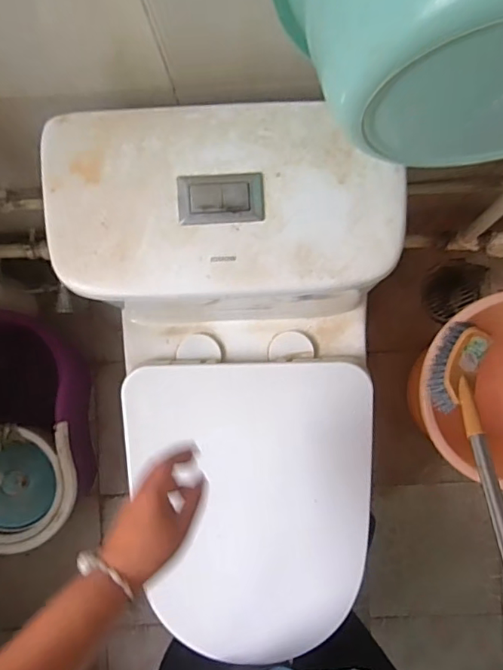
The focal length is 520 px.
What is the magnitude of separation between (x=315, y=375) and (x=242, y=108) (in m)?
0.356

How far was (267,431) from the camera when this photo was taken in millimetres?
752

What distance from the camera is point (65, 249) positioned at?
544mm

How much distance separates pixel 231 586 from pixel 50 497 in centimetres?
42.7

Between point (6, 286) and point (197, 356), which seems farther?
point (6, 286)

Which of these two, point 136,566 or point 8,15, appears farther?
point 8,15

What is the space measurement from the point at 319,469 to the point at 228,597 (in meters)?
0.235

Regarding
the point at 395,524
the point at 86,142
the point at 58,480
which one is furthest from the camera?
the point at 395,524

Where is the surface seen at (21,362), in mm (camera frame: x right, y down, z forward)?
(-466, 64, 1072)

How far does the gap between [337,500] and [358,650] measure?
260 mm

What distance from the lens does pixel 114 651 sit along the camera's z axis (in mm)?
1095

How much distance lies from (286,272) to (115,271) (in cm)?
17.3

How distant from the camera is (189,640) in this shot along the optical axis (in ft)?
2.340

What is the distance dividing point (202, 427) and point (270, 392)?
112 mm

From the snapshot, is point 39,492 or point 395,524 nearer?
point 39,492

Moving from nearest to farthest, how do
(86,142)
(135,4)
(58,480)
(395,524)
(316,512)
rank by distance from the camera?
(135,4)
(86,142)
(316,512)
(58,480)
(395,524)

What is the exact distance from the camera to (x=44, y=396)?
3.640ft

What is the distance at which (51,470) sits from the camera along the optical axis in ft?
3.187

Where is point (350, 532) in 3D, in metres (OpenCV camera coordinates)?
(0.145, 0.292, 0.722)

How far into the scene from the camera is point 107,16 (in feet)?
1.595

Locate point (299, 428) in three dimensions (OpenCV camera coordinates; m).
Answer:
(0.070, 0.141, 0.746)

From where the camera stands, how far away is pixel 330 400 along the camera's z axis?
2.402 feet

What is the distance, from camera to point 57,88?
0.577 metres
